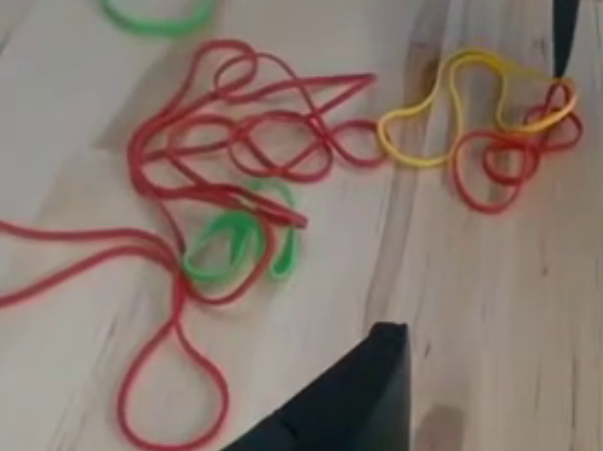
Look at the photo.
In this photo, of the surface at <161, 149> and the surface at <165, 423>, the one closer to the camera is the surface at <165, 423>.
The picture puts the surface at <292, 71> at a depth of 32 centimeters.
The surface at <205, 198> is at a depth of 28 centimeters.
